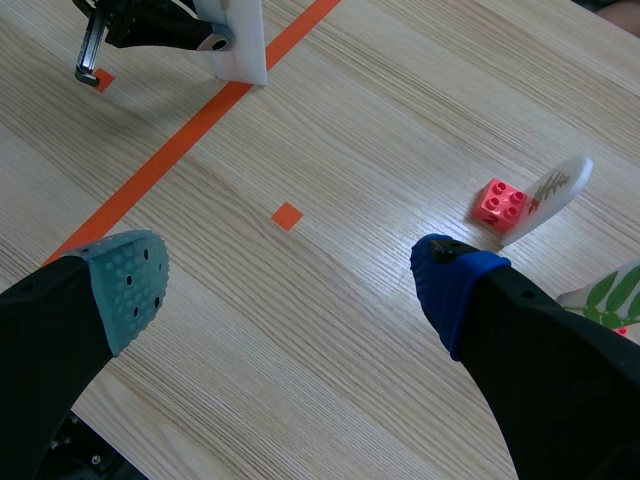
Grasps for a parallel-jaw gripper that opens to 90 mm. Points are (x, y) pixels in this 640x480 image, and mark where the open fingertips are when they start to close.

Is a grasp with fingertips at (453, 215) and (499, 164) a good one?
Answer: No

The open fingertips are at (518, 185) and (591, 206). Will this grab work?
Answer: Yes

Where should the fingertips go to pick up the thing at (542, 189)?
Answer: [[522, 175], [591, 192]]

